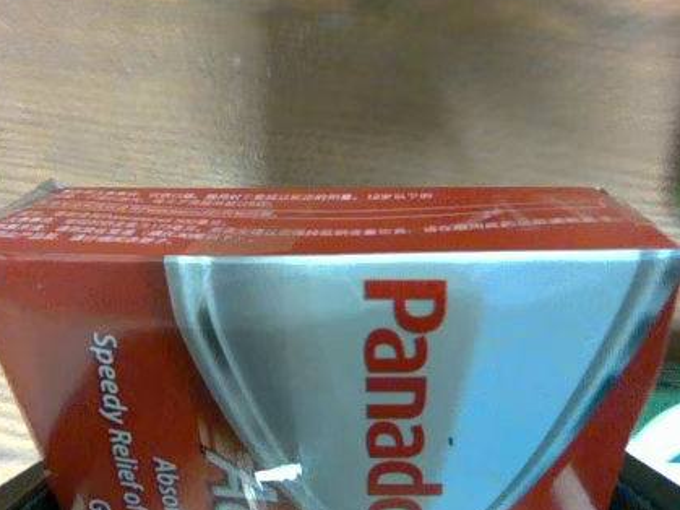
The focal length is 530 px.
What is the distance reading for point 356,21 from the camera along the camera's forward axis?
0.585ft

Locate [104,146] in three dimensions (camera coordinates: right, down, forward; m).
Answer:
(-0.087, -0.040, 0.191)

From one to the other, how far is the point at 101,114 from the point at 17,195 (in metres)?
0.047

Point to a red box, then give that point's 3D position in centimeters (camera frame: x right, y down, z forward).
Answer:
[335,382], at (-0.1, 1.4, 5.7)

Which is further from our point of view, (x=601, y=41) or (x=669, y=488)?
(x=601, y=41)

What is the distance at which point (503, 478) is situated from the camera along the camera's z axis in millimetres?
64

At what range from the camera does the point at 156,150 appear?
190 mm

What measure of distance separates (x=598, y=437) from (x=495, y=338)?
0.021m

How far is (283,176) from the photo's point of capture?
189 millimetres

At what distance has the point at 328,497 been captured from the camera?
0.064 meters

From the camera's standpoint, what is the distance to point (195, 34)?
0.598 feet

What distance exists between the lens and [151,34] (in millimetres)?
183

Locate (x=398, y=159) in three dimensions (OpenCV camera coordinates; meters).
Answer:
(0.020, -0.033, 0.186)

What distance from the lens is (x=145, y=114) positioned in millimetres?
188

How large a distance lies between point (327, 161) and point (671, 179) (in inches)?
4.59

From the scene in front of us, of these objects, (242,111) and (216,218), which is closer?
(216,218)

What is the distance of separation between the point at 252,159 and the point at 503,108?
88 millimetres
